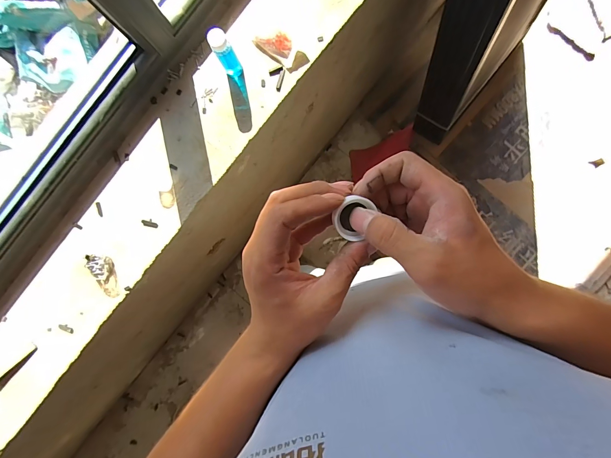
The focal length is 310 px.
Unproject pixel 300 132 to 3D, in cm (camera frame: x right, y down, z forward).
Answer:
(-1.5, -27.6, 88.7)

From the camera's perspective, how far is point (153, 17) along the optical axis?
0.53m

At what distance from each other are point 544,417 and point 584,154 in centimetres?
156.1

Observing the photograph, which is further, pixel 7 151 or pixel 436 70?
pixel 7 151

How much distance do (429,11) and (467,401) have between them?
1274mm

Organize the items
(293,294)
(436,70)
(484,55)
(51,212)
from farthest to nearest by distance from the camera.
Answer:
(436,70) > (484,55) > (51,212) > (293,294)

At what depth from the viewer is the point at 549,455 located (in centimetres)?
13.5

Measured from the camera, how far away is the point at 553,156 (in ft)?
4.22

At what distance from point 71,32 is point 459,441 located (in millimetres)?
1879

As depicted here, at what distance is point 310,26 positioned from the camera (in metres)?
0.62

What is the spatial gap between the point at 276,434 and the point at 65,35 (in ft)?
5.96

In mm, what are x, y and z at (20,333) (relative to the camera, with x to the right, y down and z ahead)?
(-619, 227, 671)

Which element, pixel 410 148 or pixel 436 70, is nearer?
pixel 436 70

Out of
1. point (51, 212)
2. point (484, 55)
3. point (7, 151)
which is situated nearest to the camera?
point (51, 212)

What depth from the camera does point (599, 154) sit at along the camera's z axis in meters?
1.25

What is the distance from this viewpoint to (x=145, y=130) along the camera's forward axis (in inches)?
25.85

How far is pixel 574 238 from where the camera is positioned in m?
1.27

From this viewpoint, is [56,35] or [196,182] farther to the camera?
[56,35]

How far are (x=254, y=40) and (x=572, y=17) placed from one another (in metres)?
1.42

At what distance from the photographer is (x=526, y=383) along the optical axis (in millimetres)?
169

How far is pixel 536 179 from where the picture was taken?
128.1 centimetres

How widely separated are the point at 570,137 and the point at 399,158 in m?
1.50

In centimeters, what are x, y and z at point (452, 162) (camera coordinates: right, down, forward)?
(63.5, -28.8, 134.2)
